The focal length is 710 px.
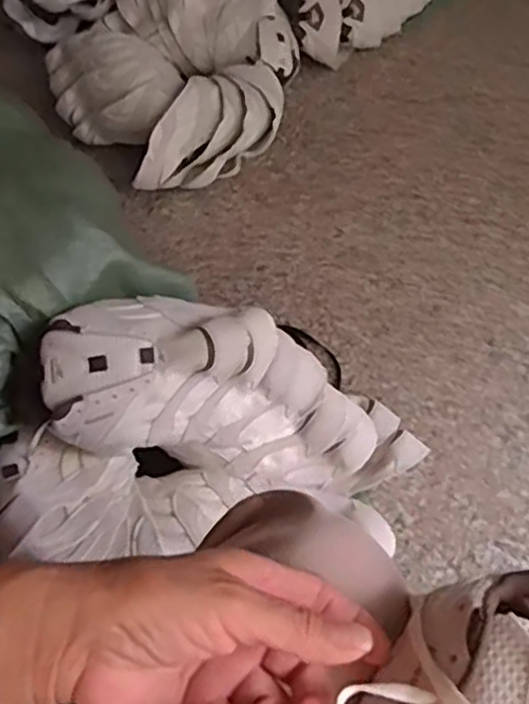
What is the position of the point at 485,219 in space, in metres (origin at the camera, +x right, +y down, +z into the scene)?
(0.323, -0.194, 1.040)

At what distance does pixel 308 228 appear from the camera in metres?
1.051

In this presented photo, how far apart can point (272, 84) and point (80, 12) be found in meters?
0.381

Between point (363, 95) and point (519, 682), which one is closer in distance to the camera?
point (519, 682)

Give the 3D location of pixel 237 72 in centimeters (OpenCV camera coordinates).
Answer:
(-4.1, -42.8, 107.3)

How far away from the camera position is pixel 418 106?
118.8 centimetres

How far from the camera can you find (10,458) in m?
0.706

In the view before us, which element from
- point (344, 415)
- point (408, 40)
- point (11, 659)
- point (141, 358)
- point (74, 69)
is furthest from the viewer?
point (408, 40)

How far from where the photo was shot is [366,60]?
1.249 metres

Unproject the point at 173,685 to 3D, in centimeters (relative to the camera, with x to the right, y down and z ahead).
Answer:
(-3.8, 14.0, 30.1)

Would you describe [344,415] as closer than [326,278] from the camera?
Yes

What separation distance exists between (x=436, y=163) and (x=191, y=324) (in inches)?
23.39

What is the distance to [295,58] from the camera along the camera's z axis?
1.180 m

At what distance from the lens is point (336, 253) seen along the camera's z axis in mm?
1021

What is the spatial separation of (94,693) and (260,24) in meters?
1.084

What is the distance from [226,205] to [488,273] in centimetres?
40.0

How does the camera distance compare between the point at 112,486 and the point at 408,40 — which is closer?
the point at 112,486

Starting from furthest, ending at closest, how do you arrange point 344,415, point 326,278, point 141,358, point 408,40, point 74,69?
point 408,40, point 74,69, point 326,278, point 344,415, point 141,358

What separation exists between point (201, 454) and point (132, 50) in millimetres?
685

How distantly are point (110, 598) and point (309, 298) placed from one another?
0.739m

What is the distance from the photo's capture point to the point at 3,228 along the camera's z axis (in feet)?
2.372

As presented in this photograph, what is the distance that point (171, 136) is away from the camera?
3.353ft

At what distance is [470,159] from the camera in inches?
43.74
